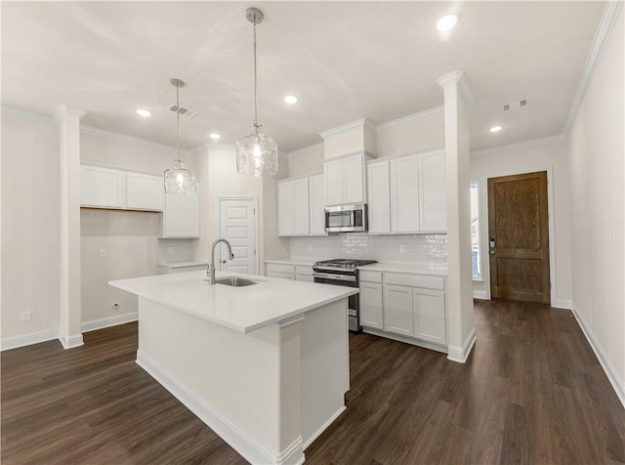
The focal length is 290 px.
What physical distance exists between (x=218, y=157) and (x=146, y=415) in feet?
12.9

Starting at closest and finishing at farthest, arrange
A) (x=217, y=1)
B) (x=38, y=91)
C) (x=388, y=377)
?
(x=217, y=1) → (x=388, y=377) → (x=38, y=91)

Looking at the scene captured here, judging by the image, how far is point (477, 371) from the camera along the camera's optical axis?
2713 millimetres

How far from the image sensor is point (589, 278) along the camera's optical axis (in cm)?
330

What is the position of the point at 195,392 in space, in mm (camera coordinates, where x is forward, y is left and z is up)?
(2254, 918, -1255)

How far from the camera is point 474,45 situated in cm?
248

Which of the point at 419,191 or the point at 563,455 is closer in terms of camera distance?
the point at 563,455

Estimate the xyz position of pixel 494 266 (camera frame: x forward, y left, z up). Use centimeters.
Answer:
(545, -346, -64)

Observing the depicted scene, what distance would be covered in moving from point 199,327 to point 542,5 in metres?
3.45

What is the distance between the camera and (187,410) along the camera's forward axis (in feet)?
7.28

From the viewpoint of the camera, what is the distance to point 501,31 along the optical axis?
230 cm

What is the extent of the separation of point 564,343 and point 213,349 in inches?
152

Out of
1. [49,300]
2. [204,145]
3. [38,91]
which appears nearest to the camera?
[38,91]

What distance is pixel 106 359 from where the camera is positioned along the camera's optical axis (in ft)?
10.4

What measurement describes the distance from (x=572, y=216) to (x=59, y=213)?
7.30 meters

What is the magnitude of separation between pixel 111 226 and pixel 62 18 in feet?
9.90

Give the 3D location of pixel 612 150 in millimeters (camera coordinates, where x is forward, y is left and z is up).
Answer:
(2303, -2412, 655)

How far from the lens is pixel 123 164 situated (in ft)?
14.9

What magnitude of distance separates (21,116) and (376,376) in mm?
5186

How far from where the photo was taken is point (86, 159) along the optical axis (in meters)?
4.19

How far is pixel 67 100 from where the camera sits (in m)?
3.36

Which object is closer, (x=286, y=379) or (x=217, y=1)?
(x=286, y=379)

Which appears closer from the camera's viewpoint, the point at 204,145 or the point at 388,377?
the point at 388,377
